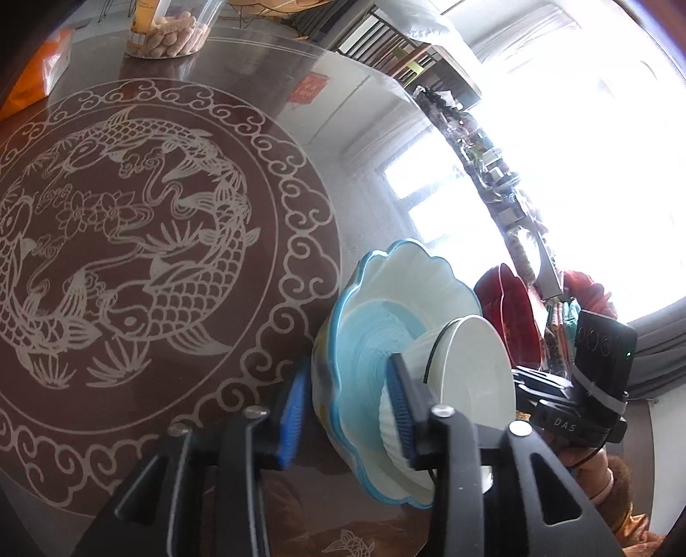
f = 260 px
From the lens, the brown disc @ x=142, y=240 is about 12 cm away.
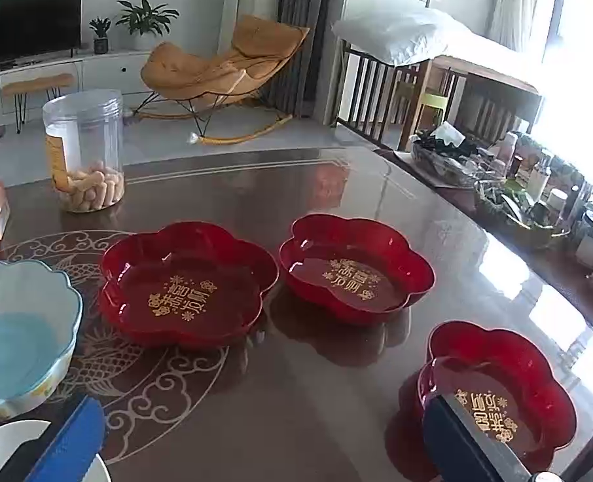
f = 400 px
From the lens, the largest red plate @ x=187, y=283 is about 41 cm away.
